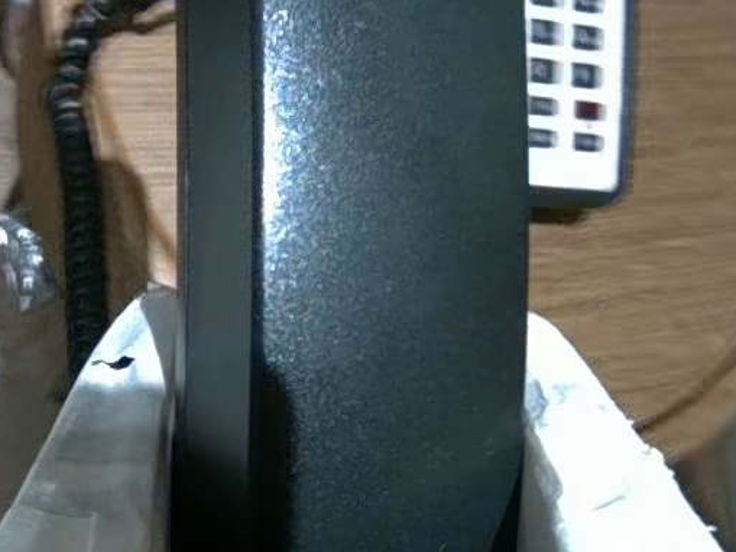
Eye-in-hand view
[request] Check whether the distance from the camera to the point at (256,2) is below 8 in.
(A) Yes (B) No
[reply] (A) Yes
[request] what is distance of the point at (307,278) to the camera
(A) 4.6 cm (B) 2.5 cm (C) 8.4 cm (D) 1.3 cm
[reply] (C) 8.4 cm
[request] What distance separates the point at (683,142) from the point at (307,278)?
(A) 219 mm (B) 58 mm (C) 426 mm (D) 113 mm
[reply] (C) 426 mm
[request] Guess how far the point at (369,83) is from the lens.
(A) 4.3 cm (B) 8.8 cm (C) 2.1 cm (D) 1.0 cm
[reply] (B) 8.8 cm
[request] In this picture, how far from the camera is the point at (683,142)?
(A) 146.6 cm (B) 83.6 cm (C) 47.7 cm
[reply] (C) 47.7 cm
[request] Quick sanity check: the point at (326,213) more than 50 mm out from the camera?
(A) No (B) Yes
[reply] (B) Yes
